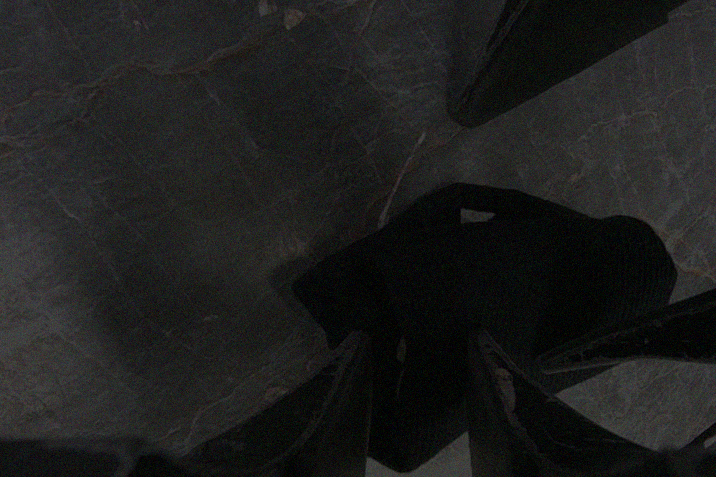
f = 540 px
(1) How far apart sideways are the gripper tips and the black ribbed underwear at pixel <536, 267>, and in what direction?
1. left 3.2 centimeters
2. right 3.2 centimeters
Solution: 2.
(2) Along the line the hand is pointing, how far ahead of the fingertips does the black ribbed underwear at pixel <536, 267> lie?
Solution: 1.2 centimeters
